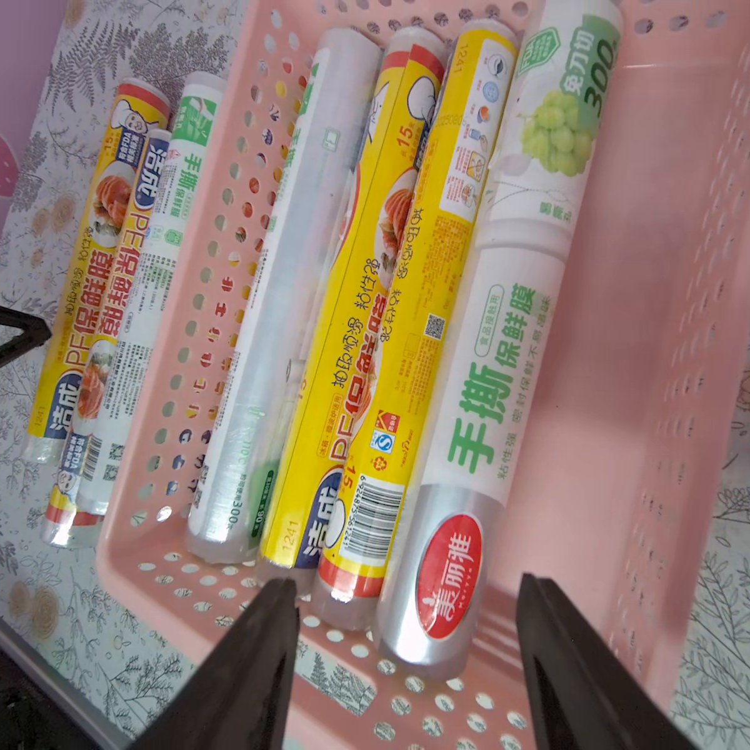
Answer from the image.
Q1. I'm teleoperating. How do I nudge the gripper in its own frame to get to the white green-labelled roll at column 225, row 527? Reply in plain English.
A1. It's 4.1 inches left, 3.8 inches down and 4.6 inches forward.

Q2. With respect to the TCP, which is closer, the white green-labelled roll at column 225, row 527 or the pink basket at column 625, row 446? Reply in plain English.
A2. The pink basket, it's closer.

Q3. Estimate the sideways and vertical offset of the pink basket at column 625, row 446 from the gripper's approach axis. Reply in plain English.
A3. To line the gripper up with the pink basket at column 625, row 446 in its own frame, it should move 4.2 inches right and 1.4 inches down.

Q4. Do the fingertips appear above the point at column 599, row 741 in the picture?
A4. Yes.

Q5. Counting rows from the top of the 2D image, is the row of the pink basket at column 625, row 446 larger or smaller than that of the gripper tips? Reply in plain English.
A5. The row number is smaller for the pink basket at column 625, row 446.

